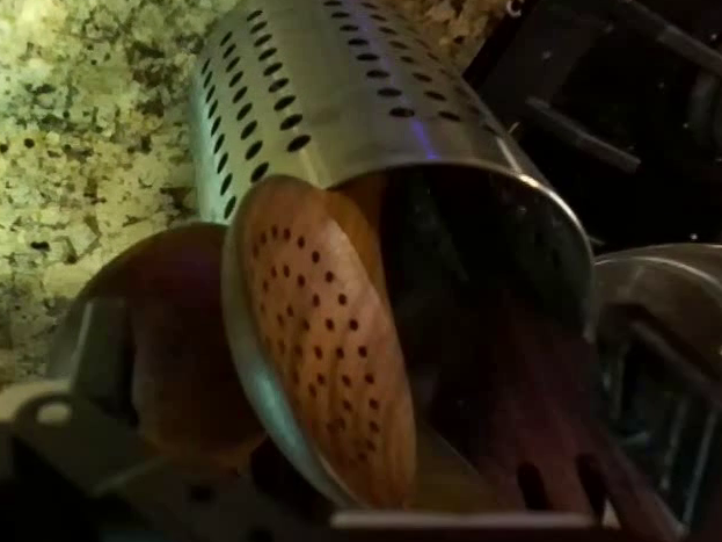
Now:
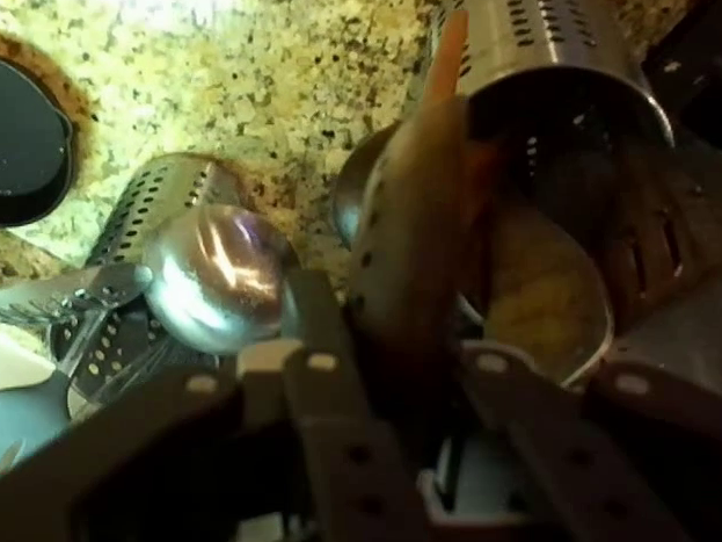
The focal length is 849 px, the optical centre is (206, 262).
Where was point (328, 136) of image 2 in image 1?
[41, 249]
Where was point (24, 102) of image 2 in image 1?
out of view
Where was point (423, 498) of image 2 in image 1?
on the gripper
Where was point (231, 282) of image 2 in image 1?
out of view
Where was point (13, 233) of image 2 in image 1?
out of view
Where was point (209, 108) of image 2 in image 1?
out of view
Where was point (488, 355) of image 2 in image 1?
on the gripper
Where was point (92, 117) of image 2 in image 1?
out of view
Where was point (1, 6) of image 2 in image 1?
out of view
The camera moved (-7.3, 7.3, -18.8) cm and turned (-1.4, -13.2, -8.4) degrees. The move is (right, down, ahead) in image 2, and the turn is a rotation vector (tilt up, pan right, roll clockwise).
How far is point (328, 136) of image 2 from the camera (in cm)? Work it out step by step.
Match in image 1: (41, 249)
Lens distortion: small
Without the rotation = (41, 249) rotated by (1.4, 13.2, 8.4) degrees = (243, 219)
Shift in x = 243 - 328 = -85 px
Pixels from centre = 243 - 206 = 37 px
Depth = (focal length * move right - pixels from centre * move ahead) / shift = (849 * (-7.3) - 37 * (-18.8)) / (-85) = (-6197.7 - (-695.6)) / (-85) = -5502.1 / (-85) = 64.7 cm
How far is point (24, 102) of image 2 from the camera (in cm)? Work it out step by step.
Match in image 1: out of view, so can't triangulate
Estimated depth: about 67.1 cm
